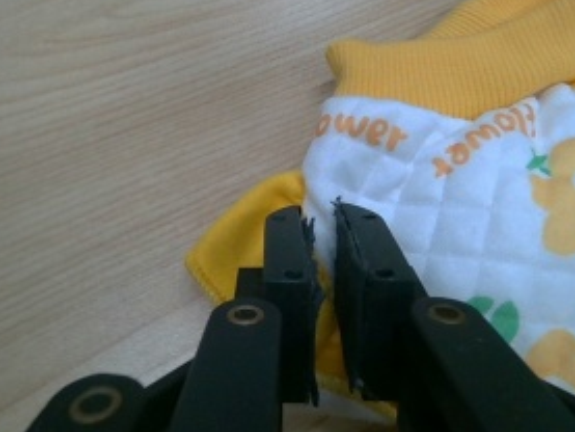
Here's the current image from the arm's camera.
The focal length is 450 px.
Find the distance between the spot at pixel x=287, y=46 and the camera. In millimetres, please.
Roughly 144 millimetres
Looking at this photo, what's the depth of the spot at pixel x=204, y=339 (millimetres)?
Roughly 63 millimetres
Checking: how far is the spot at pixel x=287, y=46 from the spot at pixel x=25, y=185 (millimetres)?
Roughly 89 millimetres
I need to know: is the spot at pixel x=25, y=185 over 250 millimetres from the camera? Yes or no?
No
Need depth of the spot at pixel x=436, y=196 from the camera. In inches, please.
Roughly 4.1 inches
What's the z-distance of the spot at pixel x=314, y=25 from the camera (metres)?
Roughly 0.148 metres
